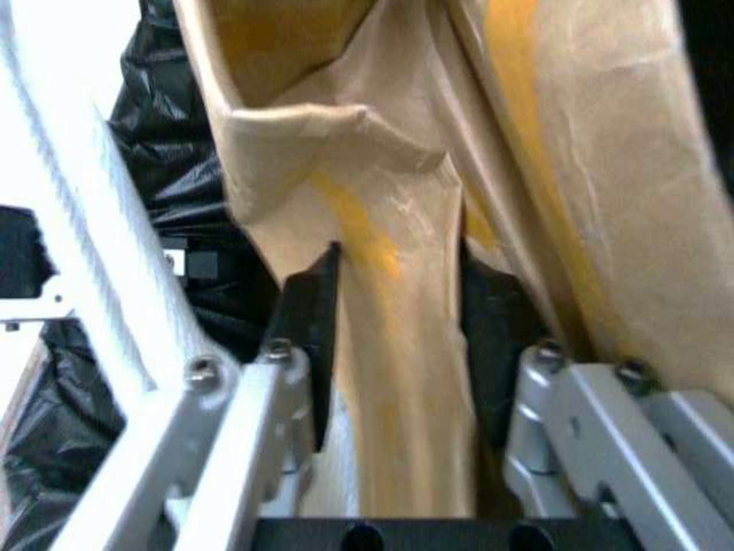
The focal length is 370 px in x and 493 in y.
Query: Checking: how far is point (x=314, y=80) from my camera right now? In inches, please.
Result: 5.5 in
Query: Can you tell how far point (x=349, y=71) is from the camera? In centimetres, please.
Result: 13.7 cm
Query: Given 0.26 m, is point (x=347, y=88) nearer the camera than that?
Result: yep
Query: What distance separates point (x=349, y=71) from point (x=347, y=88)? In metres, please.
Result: 0.005 m
